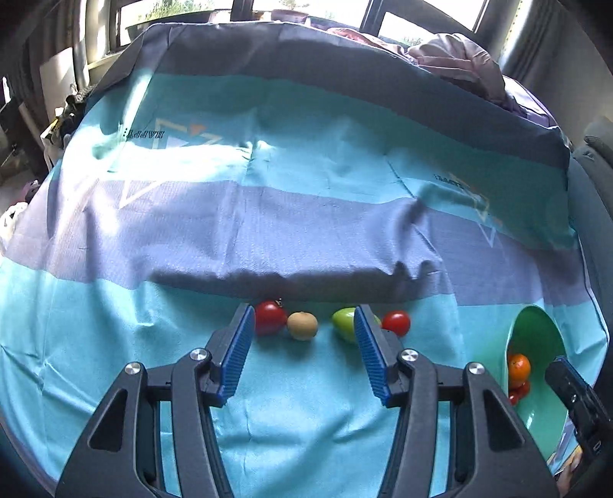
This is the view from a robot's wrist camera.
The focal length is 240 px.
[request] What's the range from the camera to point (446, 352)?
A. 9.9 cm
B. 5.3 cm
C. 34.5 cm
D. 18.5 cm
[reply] D
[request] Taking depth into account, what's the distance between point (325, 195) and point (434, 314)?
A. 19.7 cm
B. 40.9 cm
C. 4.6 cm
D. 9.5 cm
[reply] A
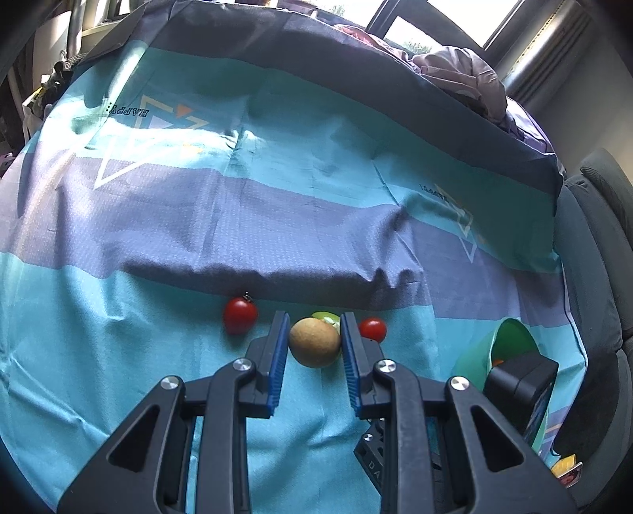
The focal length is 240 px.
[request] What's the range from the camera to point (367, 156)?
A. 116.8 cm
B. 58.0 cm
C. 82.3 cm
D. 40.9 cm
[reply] D
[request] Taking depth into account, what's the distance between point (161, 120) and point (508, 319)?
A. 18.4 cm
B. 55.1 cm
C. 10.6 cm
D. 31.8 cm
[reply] B
